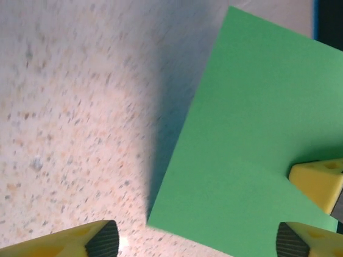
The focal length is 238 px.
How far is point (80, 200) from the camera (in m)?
0.179
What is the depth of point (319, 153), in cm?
19.3
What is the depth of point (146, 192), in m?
0.226
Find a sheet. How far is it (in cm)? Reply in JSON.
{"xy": [261, 134], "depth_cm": 19.0}
